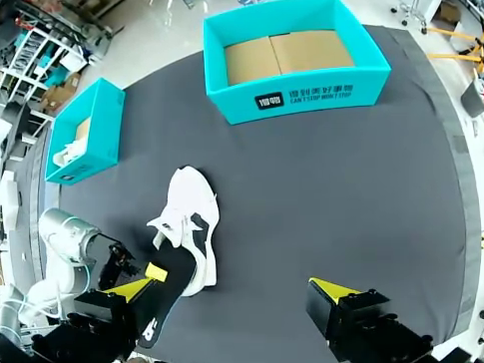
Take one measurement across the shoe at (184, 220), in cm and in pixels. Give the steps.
True size ≈ 25.9 cm
Edge pixels: (172, 178), (204, 287)
Apparent size = √((204 − 172)² + (287 − 178)²) = 114 px
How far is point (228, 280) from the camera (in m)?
0.463
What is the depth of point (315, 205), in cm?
41.6
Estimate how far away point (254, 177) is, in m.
0.462
